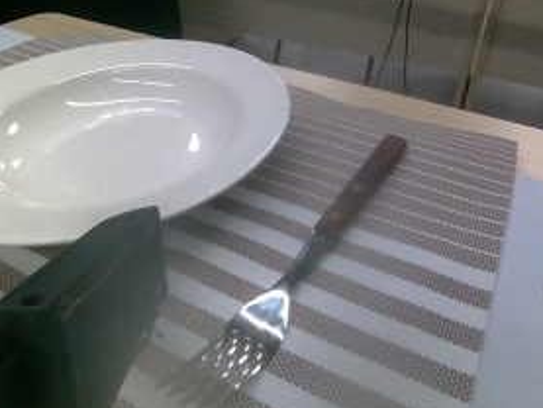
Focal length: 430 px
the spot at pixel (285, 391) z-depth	0.162 m.
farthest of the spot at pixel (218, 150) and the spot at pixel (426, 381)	The spot at pixel (218, 150).
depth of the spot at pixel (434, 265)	0.200 m.
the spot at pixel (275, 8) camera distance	1.371 m.
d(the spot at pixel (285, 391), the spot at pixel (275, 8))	1.398 m.
